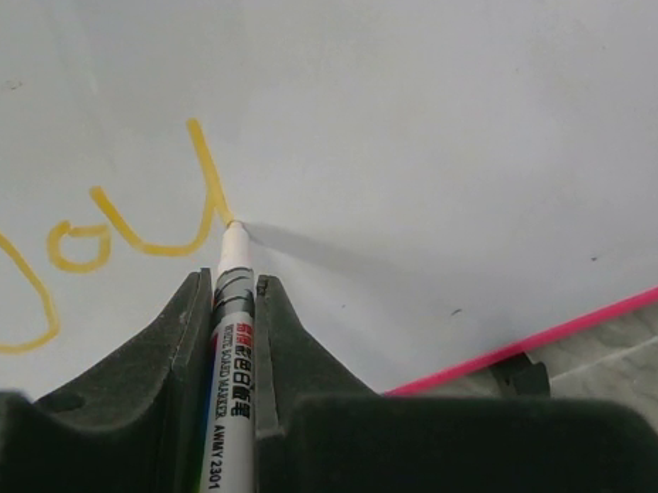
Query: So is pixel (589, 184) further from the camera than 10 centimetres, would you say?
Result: yes
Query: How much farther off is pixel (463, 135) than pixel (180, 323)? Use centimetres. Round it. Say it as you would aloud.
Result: eight centimetres
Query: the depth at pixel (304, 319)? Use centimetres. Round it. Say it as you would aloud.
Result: twenty-two centimetres
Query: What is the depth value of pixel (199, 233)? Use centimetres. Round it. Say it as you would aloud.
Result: nineteen centimetres
